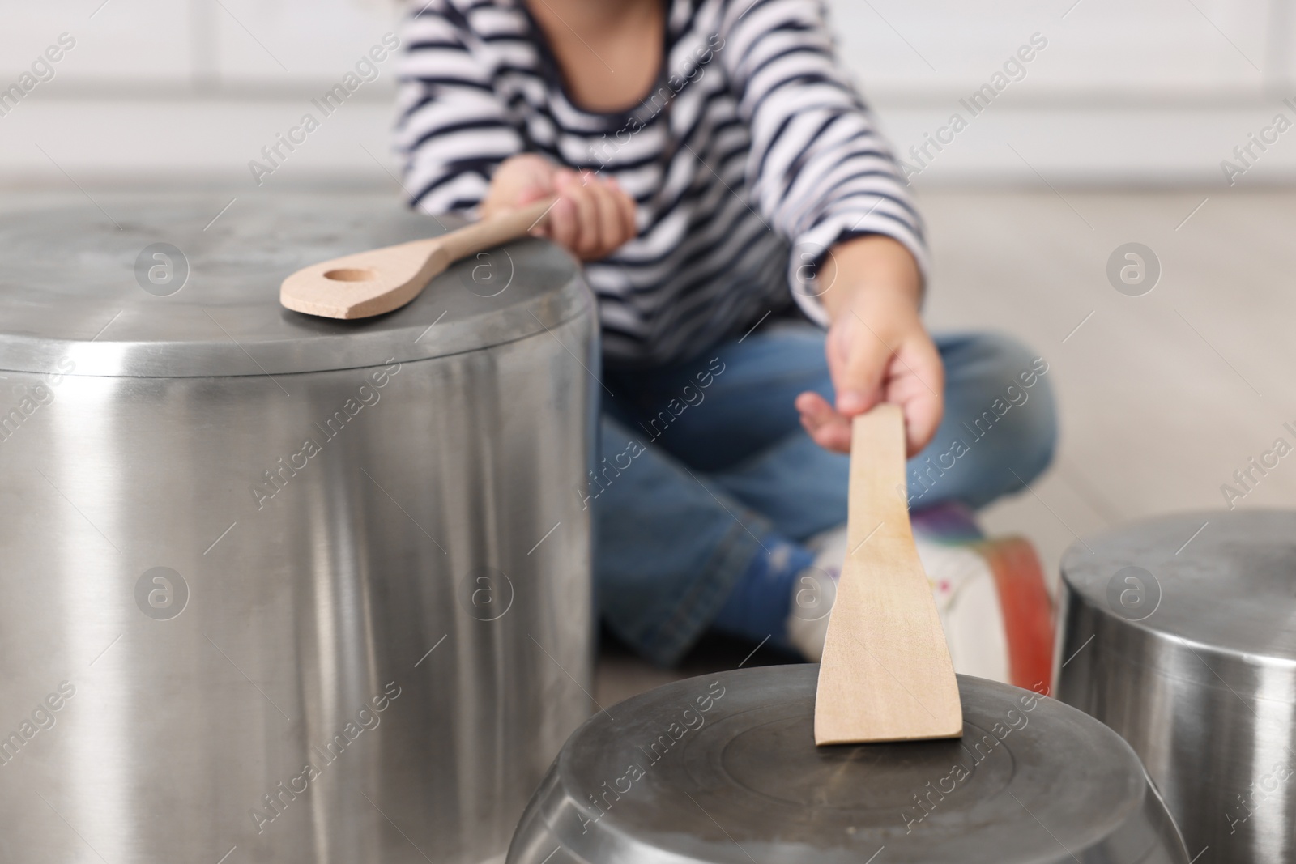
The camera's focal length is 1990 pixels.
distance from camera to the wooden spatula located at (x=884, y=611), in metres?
It's 0.831 metres away.
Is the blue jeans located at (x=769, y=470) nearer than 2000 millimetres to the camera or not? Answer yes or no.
Yes
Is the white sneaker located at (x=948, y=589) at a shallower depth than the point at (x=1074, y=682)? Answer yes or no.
No
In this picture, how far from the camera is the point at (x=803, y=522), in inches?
It's about 49.3 inches away.
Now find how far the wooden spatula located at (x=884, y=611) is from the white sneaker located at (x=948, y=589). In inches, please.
Approximately 11.5 inches.
